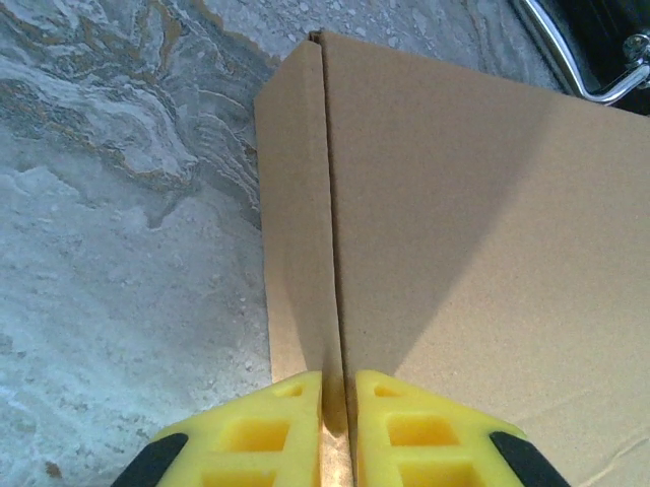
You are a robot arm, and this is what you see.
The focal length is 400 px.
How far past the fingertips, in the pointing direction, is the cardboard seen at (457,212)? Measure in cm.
3.7 centimetres

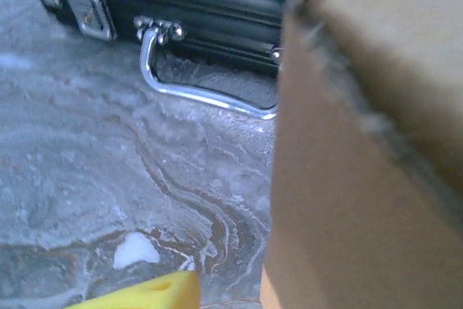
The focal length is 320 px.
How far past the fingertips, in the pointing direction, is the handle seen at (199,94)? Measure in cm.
13.7 centimetres

